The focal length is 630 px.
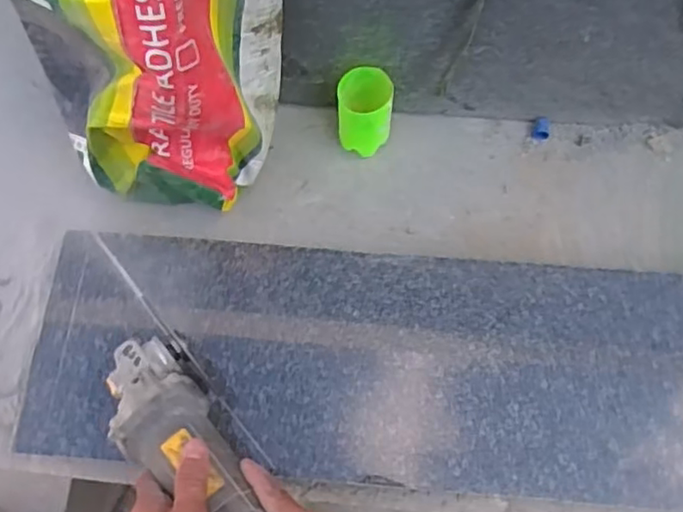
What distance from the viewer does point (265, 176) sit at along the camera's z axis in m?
0.72

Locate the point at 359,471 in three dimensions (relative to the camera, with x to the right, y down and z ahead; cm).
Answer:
(1.6, 19.2, 56.5)

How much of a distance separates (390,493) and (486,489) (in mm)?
89

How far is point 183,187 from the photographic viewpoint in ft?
2.08

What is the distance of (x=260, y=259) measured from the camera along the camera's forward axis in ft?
2.09

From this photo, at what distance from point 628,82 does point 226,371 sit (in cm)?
49.8

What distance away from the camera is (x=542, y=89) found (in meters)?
0.67

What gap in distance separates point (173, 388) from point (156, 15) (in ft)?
0.90

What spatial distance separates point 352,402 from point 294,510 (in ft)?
0.50

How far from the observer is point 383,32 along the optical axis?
61.6cm

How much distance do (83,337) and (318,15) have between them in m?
0.38

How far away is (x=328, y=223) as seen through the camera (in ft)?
2.28

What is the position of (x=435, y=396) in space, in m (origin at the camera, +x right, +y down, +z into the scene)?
(0.087, 0.130, 0.586)

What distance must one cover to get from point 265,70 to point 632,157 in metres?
0.42

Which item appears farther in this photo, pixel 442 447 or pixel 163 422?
pixel 442 447

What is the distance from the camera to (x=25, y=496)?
114.9cm

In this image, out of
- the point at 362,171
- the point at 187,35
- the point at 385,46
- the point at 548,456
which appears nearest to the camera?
the point at 187,35

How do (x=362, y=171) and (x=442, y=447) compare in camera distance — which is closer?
(x=442, y=447)

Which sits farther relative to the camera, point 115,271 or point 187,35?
point 115,271

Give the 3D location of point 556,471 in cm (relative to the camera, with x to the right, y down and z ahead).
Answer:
(19.0, 19.0, 56.0)

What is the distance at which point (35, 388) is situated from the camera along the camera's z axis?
59.5 centimetres

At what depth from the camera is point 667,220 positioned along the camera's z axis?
0.67 m

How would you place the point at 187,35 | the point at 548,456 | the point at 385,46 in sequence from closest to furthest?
1. the point at 187,35
2. the point at 548,456
3. the point at 385,46
